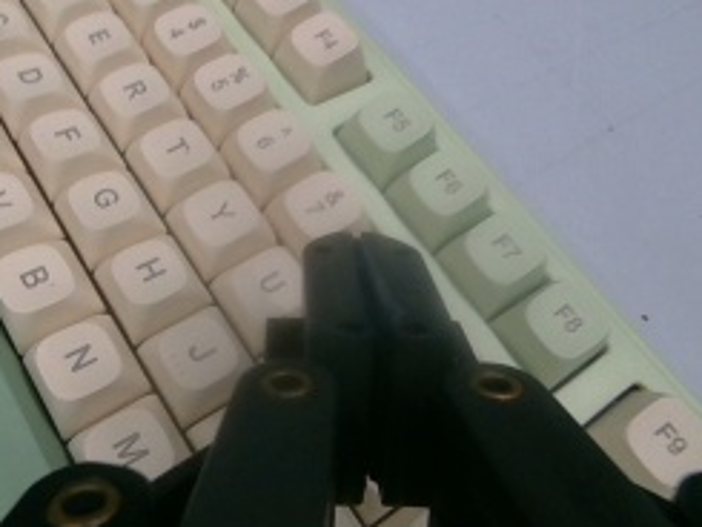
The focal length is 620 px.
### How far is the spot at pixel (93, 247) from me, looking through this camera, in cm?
around 11.9 cm

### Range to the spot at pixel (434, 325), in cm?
around 8.3 cm

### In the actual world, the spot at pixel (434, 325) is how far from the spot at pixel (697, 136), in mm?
around 192 mm

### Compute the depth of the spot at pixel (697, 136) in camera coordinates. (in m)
around 0.230 m

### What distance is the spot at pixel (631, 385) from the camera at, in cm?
around 13.3 cm

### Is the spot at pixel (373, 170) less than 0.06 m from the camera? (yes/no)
no

